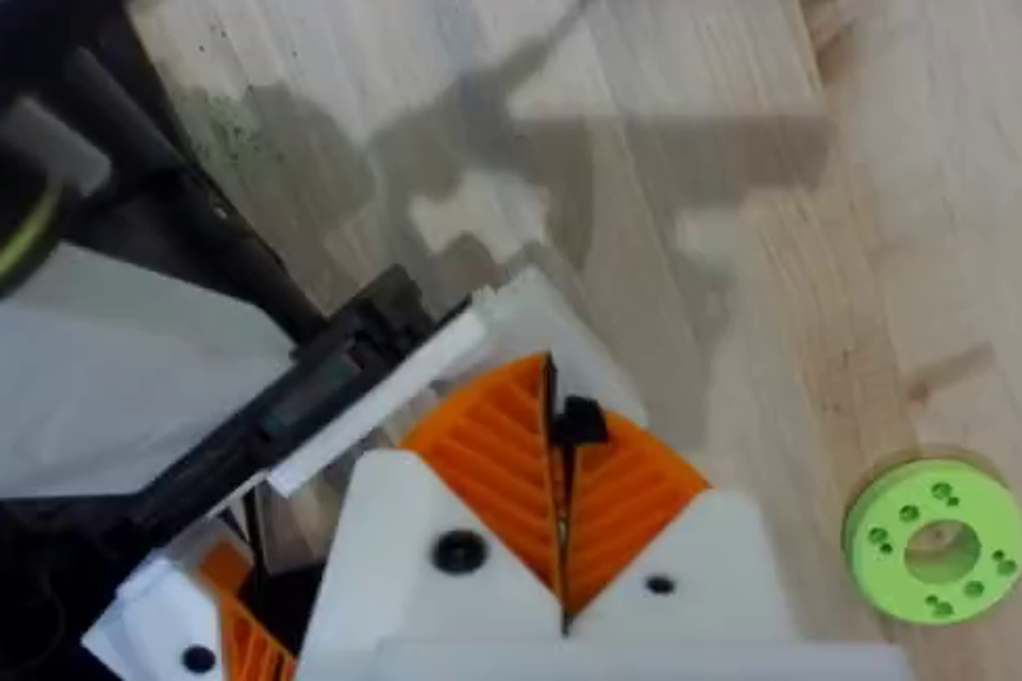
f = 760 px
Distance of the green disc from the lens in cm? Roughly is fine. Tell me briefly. Close to 40 cm.
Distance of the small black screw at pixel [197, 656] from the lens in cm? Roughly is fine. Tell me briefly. Close to 23 cm.
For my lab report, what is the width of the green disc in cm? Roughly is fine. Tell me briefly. Something like 9 cm.
